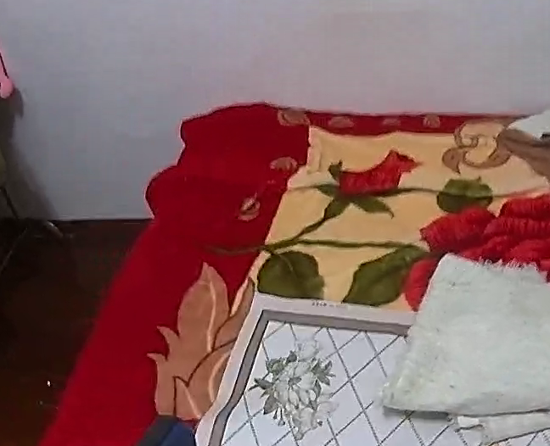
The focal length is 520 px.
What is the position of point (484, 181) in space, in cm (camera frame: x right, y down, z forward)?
(42.3, -8.9, 100.0)

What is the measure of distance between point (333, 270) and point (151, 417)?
0.397m

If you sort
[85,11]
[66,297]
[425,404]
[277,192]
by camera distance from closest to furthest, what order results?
[425,404]
[277,192]
[85,11]
[66,297]

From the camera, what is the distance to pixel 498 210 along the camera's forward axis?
3.051ft

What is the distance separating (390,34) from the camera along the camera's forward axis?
3.703 feet

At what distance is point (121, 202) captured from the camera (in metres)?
1.738

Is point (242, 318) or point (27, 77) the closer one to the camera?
point (242, 318)

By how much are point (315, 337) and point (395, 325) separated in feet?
0.420

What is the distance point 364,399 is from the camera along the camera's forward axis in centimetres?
69.3

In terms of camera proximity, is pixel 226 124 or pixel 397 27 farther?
pixel 226 124

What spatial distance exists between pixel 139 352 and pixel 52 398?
0.682m

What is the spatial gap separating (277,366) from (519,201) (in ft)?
1.856

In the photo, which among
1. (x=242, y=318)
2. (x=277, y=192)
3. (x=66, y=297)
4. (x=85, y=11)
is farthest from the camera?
(x=66, y=297)

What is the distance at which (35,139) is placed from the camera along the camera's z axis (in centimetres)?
163.7

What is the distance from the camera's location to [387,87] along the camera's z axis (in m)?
1.223

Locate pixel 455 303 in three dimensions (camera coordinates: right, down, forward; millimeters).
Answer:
(248, 112, 683)

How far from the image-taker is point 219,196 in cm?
111.0

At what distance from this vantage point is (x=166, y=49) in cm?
131.2

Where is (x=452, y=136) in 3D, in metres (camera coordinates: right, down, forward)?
(0.404, -0.207, 1.143)

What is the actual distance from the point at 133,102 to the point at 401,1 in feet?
2.602

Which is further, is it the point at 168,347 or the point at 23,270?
the point at 23,270

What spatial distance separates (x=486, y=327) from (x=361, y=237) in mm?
346

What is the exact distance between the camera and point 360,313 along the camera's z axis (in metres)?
0.815
